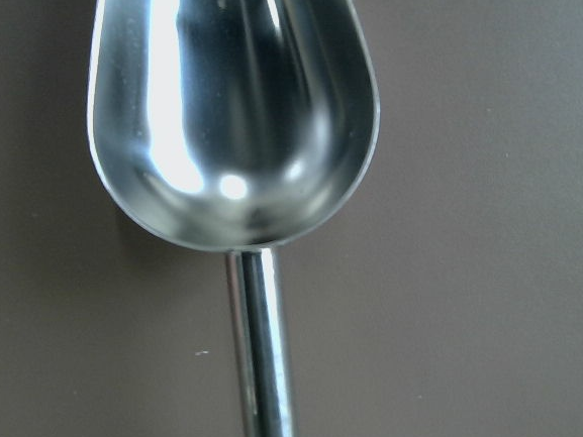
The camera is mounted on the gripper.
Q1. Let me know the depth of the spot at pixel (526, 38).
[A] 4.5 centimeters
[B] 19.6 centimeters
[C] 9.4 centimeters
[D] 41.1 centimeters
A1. B

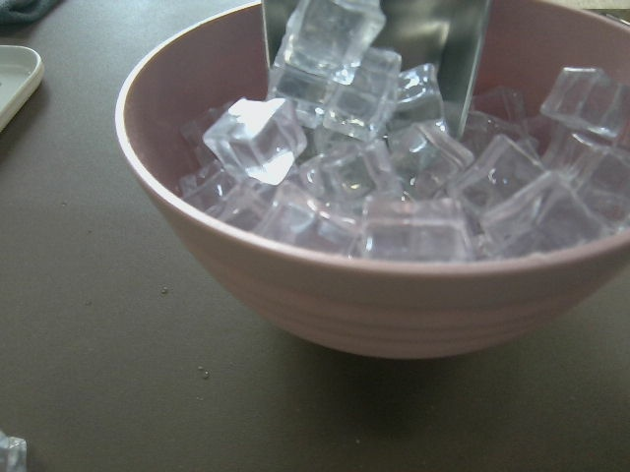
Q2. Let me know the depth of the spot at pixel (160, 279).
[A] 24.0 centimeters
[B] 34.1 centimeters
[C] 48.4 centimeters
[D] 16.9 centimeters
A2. A

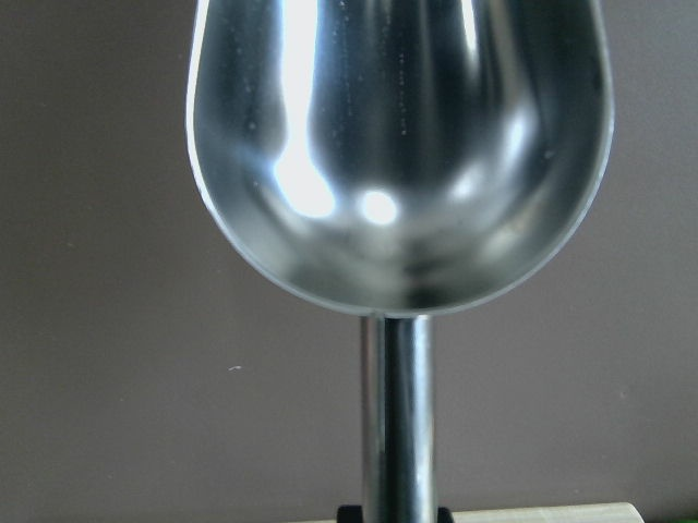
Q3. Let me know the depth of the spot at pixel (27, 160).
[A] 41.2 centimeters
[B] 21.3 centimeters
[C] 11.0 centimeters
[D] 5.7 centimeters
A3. B

